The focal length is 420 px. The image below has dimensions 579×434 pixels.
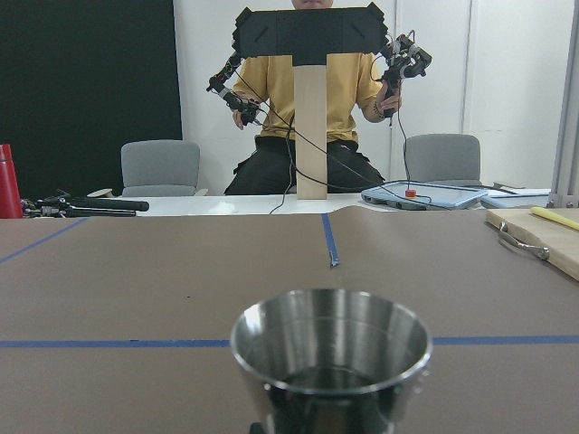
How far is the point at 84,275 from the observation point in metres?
0.461

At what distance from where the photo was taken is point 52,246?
1.858ft

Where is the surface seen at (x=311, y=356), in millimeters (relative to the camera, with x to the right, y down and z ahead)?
(7, 44, 135)

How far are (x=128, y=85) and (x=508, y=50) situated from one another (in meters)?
2.163

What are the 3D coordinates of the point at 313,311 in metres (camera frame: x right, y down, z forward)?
(0.007, 0.029, 0.133)

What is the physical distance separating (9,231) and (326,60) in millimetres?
905

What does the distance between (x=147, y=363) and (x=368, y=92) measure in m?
1.542

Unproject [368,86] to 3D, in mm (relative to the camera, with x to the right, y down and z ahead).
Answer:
(309, -524, 1655)

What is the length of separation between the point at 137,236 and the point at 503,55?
8.236 feet

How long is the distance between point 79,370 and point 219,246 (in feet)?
0.884

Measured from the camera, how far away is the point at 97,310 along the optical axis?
0.378m

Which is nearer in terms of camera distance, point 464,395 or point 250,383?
point 250,383

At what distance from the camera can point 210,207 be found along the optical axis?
124.0cm

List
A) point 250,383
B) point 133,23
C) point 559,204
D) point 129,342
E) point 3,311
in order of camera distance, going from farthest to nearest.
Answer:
point 133,23 > point 559,204 > point 3,311 > point 129,342 > point 250,383

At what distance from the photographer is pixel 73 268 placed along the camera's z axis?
1.587ft

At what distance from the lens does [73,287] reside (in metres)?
0.432

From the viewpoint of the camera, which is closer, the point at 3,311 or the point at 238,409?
the point at 238,409

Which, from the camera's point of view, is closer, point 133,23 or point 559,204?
point 559,204

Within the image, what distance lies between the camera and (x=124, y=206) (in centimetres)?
99.0

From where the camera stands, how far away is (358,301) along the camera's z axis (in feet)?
0.422

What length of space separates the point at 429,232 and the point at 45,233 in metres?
0.562

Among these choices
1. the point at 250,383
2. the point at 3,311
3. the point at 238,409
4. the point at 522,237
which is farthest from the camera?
the point at 522,237

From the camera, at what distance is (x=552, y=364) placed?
280mm
